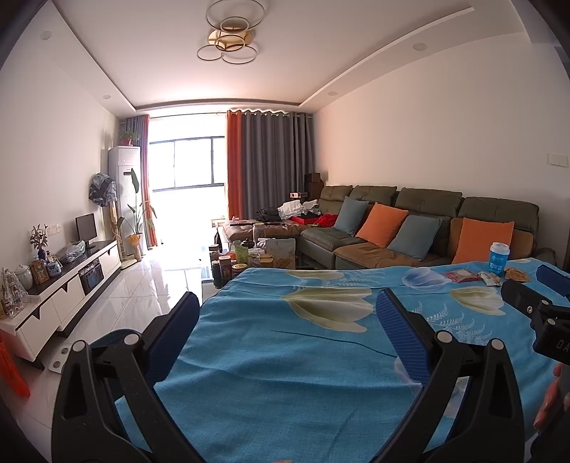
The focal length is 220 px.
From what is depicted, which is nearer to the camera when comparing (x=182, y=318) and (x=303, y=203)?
(x=182, y=318)

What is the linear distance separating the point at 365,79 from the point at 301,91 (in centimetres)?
107.5

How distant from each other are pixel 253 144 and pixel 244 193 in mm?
875

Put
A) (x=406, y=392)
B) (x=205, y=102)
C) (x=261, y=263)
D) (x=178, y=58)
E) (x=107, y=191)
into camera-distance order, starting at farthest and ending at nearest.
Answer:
(x=205, y=102) > (x=107, y=191) > (x=178, y=58) > (x=261, y=263) > (x=406, y=392)

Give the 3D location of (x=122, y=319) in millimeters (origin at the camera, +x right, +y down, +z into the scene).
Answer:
(-1354, 742, 1274)

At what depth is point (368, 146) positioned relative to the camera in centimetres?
252.4

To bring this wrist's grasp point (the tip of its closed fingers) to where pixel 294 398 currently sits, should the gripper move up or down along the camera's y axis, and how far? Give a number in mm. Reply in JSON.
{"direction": "down", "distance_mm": 138}

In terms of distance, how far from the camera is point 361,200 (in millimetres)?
2375

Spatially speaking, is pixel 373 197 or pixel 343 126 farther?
pixel 343 126

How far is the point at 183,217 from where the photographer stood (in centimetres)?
377.6

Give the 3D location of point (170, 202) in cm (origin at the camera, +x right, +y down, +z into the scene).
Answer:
(-220.6, -47.6, 363.1)

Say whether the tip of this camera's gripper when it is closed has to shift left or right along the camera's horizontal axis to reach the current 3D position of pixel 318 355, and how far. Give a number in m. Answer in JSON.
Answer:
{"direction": "right", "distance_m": 0.037}

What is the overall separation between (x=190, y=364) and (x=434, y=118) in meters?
2.296

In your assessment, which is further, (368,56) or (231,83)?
(231,83)

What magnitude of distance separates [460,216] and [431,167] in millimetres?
609

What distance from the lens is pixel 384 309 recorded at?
9.9 centimetres

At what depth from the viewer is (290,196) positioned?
12.338ft

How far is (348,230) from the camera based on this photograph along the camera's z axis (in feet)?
7.433

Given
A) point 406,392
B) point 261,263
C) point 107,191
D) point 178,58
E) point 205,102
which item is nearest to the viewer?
point 406,392

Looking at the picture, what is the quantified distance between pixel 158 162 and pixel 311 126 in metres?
2.958

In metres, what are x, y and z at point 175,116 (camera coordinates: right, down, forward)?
(-2.073, -2.039, 3.222)

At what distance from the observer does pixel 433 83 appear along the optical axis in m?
1.380

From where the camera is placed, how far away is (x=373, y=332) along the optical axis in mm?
264

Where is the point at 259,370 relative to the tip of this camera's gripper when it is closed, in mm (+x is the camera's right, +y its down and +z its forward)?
(-34, 127, 78)

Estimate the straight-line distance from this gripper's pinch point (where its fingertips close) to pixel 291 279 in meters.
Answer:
0.327

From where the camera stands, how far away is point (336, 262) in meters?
1.837

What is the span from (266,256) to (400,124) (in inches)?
78.35
